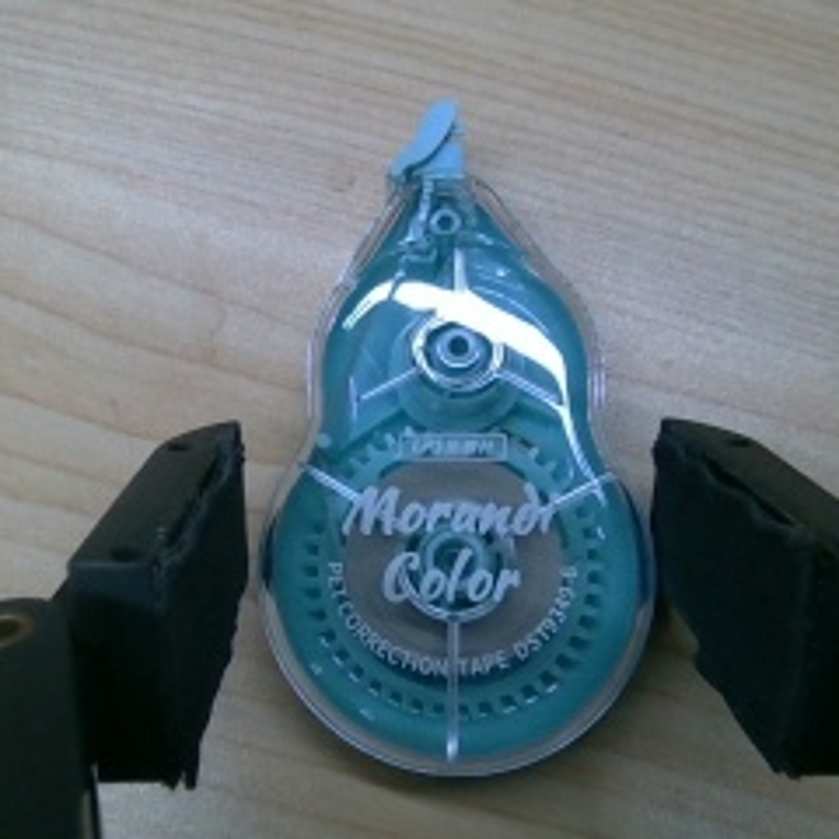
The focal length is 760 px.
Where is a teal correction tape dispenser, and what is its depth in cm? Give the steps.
Location: (459, 564)
Edges: (367, 241), (504, 769)
Span in the image = √((504 − 367)² + (769 − 241)²) = 545 px
Physical span ≈ 7.0 cm
Distance from the camera = focal length × physical span / span in the image = 760 × 7.0 / 545 = 9.8 cm
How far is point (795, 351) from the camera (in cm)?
11.8
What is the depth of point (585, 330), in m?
0.092
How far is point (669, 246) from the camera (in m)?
0.123
